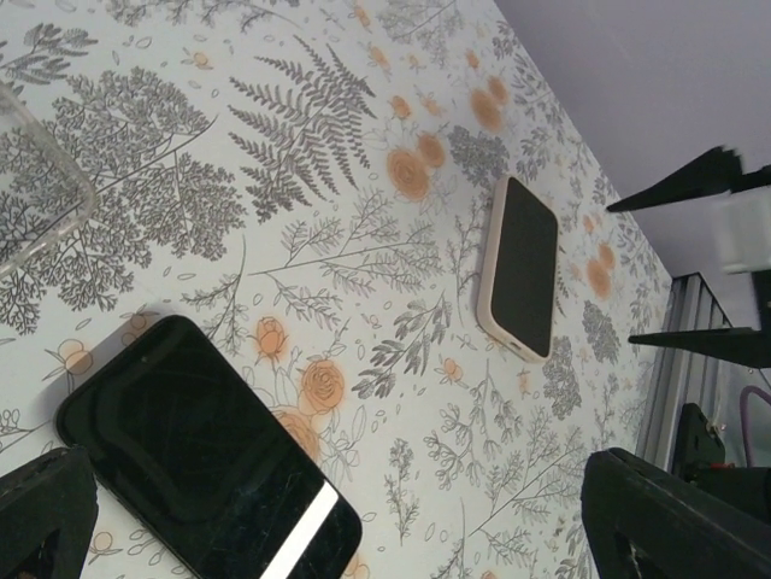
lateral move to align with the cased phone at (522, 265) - 14.4 cm to the right
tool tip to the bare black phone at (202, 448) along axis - 10.3 cm
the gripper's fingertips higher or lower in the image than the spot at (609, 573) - higher
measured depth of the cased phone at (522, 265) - 40.7 cm
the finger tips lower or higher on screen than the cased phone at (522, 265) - lower
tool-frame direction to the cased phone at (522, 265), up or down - down
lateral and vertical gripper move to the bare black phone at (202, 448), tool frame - 5.8 cm to the left / 8.6 cm down
